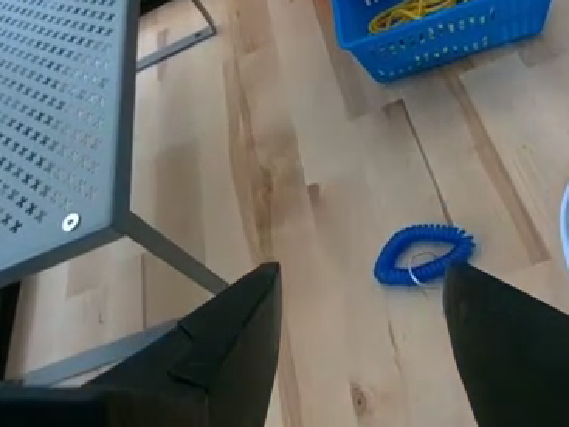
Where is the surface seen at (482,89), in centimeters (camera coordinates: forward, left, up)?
(34.2, -14.1, 8.8)

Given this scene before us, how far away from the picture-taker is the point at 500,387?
0.080m

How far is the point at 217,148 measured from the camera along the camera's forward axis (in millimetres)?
430

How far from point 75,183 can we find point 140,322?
151 mm

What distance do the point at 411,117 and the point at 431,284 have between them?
0.129m

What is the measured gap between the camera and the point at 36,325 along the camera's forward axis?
0.422m

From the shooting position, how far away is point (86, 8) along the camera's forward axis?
1.147 ft

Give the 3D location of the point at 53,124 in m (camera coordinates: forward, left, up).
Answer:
(0.295, 0.132, 0.051)

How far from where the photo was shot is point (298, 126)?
0.402m

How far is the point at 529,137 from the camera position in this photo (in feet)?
1.018

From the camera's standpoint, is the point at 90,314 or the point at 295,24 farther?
the point at 295,24

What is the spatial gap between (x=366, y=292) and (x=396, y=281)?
21 millimetres

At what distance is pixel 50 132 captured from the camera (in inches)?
11.47

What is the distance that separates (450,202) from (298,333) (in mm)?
127

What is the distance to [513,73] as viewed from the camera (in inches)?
13.29

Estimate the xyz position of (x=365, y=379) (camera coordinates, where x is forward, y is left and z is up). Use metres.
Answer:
(0.288, -0.046, -0.095)

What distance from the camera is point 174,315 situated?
0.367 meters

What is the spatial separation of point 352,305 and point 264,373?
0.231m

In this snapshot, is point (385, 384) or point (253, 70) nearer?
point (385, 384)

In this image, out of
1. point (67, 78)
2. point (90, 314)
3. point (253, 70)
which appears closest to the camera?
point (67, 78)

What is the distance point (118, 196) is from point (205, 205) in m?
0.160

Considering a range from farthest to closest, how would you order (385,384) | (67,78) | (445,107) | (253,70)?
1. (253,70)
2. (445,107)
3. (67,78)
4. (385,384)

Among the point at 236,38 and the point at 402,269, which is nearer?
the point at 402,269
